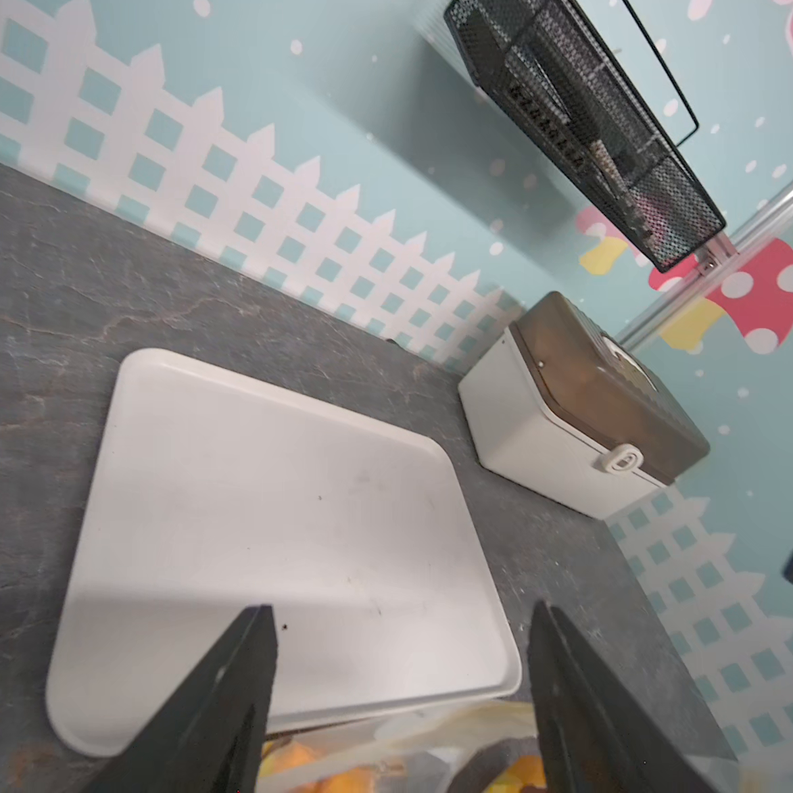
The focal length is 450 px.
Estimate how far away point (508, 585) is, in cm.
52.0
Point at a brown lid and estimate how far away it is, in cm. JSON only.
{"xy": [601, 391], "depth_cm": 57.1}
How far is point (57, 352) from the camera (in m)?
0.34
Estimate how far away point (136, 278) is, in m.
0.45
